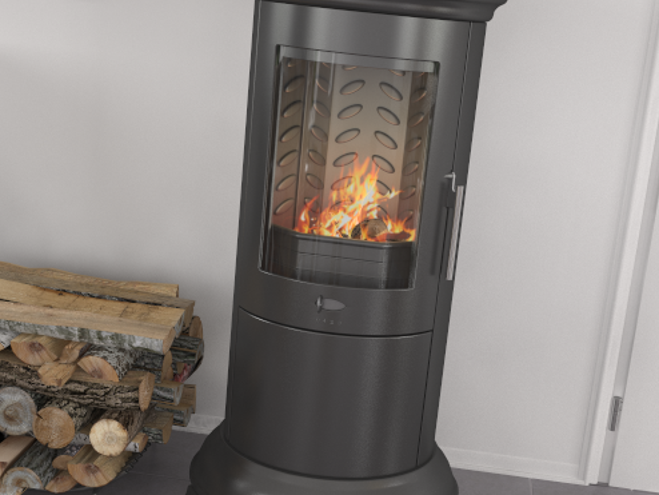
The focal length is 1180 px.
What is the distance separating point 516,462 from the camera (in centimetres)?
291

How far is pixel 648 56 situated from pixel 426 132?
2.39 ft

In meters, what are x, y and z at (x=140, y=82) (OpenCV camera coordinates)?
(-0.45, -0.39, 2.85)

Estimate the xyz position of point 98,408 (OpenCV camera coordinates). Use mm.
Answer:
(-491, 343, 2503)

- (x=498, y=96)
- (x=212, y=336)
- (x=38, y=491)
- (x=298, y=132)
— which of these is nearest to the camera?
(x=298, y=132)

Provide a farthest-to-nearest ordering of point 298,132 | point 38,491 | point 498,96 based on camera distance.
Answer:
point 498,96 → point 38,491 → point 298,132

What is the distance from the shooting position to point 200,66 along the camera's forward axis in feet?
9.27

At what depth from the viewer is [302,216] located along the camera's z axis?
2259 millimetres

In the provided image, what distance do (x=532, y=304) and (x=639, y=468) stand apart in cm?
50

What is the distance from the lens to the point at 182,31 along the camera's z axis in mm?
2816

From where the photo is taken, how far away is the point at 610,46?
269 cm

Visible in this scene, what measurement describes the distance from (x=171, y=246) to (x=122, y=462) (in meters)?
0.62

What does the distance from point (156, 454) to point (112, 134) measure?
2.55 feet

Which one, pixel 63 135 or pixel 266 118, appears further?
pixel 63 135

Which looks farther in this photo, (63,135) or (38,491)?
(63,135)

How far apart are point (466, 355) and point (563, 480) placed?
0.40 m

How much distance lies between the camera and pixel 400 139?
2217 mm

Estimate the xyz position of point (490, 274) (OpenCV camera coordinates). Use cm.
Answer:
(39, 6, 283)

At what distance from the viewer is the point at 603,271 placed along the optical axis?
279cm

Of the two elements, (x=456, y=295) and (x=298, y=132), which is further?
(x=456, y=295)

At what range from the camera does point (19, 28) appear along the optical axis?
2867 millimetres

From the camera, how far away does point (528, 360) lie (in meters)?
2.86

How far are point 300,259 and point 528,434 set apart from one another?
0.94 m
